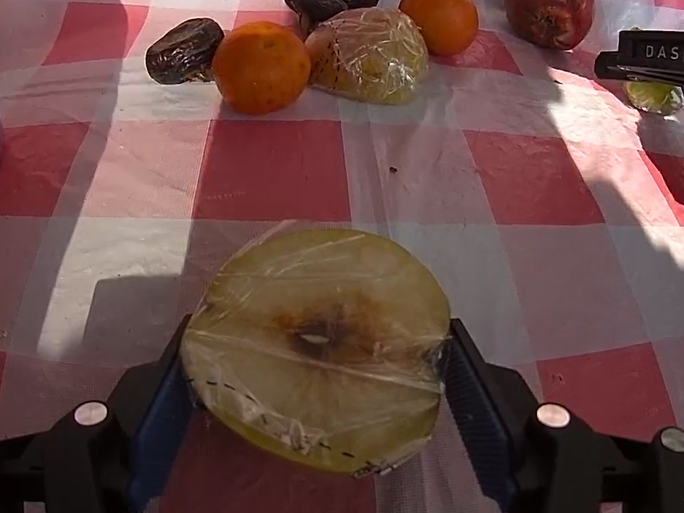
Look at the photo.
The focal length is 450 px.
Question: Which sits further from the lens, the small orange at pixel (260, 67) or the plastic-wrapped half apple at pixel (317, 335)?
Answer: The small orange

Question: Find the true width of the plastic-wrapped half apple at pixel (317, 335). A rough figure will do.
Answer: Approx. 2 inches

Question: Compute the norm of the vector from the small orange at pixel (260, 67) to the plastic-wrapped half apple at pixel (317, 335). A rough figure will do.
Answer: Approx. 5 inches

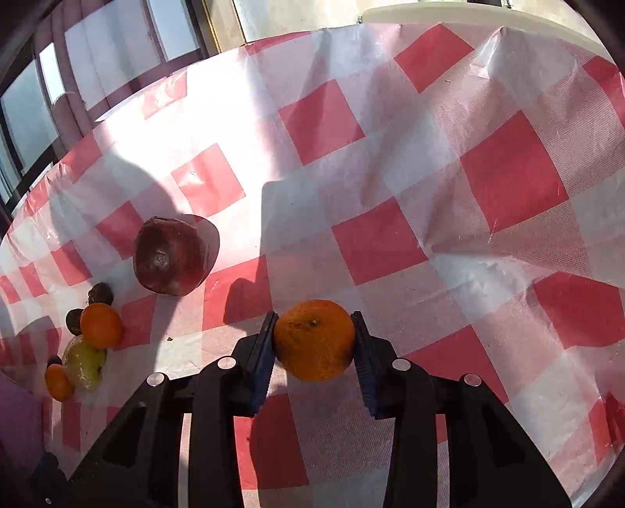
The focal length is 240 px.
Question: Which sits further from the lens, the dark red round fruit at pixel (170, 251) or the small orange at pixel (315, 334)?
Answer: The dark red round fruit

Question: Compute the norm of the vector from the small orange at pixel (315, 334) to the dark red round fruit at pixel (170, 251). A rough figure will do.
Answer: Approx. 5 inches

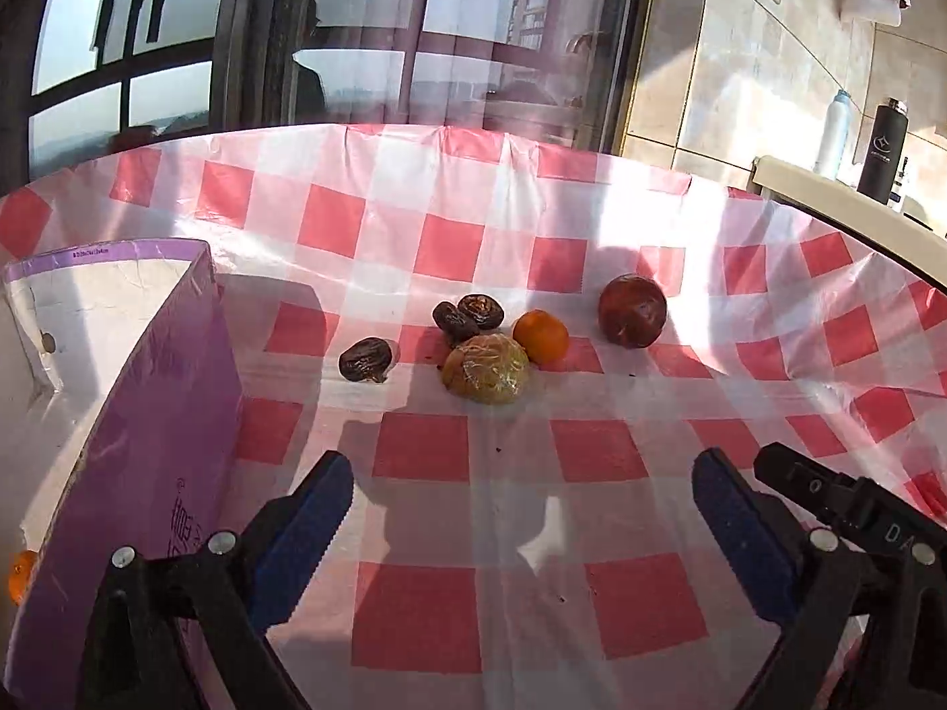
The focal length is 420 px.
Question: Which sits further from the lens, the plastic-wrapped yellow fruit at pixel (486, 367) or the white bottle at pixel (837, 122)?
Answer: The white bottle

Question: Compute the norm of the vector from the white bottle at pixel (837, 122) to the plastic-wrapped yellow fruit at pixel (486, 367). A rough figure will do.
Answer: Approx. 28 inches

